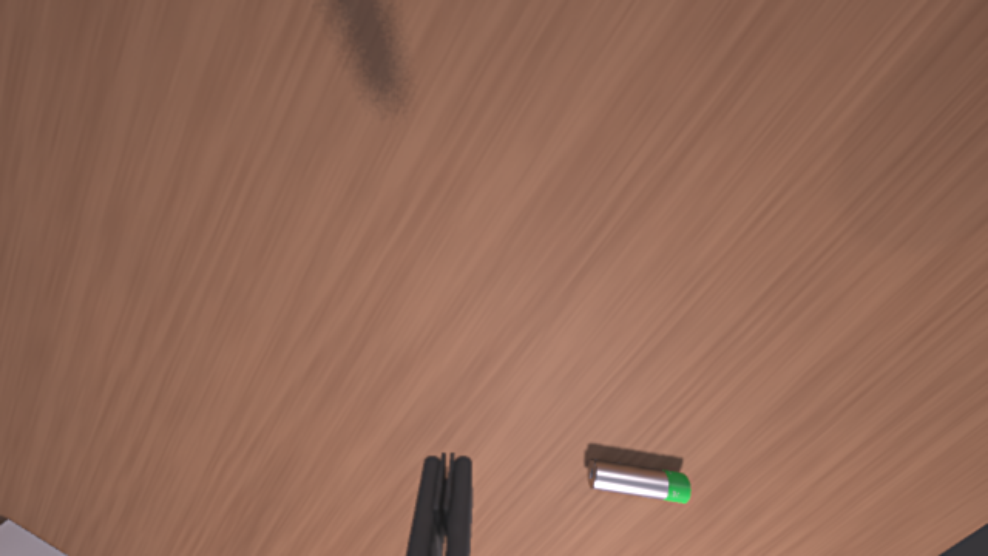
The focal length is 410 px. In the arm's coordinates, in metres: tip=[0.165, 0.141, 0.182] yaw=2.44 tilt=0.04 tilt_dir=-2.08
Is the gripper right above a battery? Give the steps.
Battery: pixel (638, 481)
Where the gripper would land: (471, 309)
Gap right in the image ~ 0.083 m
Gap up in the image ~ -0.089 m
Image right, in the arm's axes = (cos(yaw), sin(yaw)) = (cos(2.44), sin(2.44)) = (-0.764, 0.645)
Image up, in the arm's axes = (-sin(yaw), cos(yaw)) = (-0.645, -0.764)
Move = gap right * image right + gap up * image up = 0.083 * (-0.764, 0.645) + (-0.089) * (-0.645, -0.764) = (-0.006, 0.122) m
New position = tip + move = (0.165, 0.141) + (-0.006, 0.122) = (0.159, 0.263) m
Length of the move = sqrt((-0.006)**2 + 0.122**2) = 0.122 m
Lined up (within 0.02 m)? 0.122 >= 0.02, so no
